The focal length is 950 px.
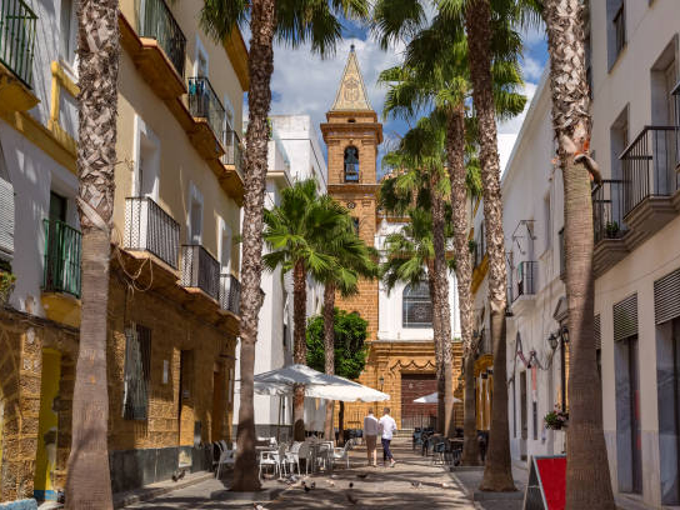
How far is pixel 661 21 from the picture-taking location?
45.9 ft

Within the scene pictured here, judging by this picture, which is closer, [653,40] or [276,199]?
[653,40]

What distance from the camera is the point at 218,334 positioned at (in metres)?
26.0

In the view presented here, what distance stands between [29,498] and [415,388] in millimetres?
47752

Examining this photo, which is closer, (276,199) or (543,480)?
(543,480)

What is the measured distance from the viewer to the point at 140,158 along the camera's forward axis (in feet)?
64.2

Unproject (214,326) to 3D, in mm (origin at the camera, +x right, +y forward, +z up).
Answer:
(-3345, 25393, -1913)

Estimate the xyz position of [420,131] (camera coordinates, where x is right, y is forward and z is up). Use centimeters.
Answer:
(258, 3049, 393)

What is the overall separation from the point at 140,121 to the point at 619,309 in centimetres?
954

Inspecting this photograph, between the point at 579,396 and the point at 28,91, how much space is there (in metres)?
7.50

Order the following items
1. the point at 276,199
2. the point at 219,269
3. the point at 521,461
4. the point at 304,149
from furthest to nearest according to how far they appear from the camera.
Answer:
the point at 304,149 → the point at 276,199 → the point at 521,461 → the point at 219,269

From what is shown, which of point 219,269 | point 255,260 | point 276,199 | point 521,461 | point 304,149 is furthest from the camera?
point 304,149

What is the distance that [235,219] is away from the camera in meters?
28.8

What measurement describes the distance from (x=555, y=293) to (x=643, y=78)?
835cm

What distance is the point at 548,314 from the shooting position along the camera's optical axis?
23.6m

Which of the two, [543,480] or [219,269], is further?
[219,269]

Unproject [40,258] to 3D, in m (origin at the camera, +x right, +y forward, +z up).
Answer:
(-4.21, 13.39, -0.04)

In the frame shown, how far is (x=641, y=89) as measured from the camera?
15.0 metres

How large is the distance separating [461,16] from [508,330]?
1328 cm

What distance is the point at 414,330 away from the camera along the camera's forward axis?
2388 inches

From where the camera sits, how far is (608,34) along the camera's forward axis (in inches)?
687

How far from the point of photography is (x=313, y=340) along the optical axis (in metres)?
51.7

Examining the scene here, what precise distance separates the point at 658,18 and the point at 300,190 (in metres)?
18.7
